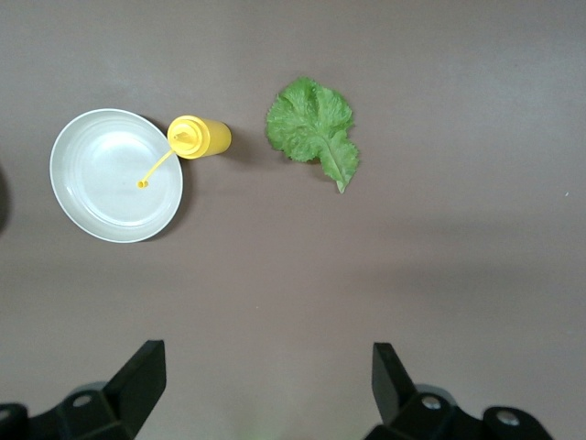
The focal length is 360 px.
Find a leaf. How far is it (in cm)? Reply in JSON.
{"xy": [309, 119], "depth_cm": 51.1}
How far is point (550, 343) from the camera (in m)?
0.590
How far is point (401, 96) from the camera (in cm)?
51.1
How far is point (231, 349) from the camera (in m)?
0.609
